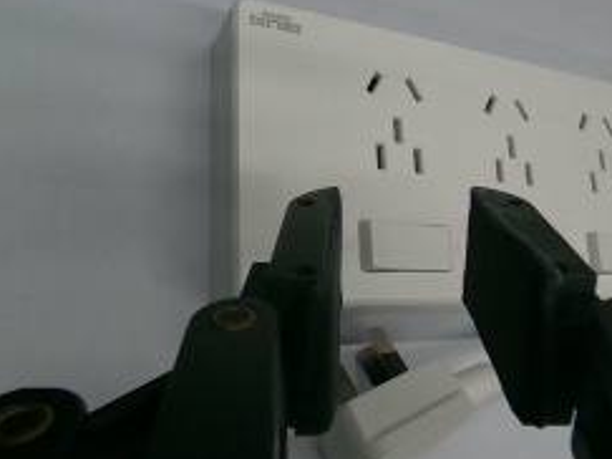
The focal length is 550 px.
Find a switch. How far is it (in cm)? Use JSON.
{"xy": [401, 248], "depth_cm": 15.7}
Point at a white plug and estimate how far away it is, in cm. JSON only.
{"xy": [399, 417], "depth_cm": 13.7}
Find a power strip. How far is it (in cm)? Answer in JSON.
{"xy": [389, 114], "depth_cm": 16.7}
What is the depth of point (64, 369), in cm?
13.6
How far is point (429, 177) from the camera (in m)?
0.168
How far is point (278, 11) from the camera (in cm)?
15.7
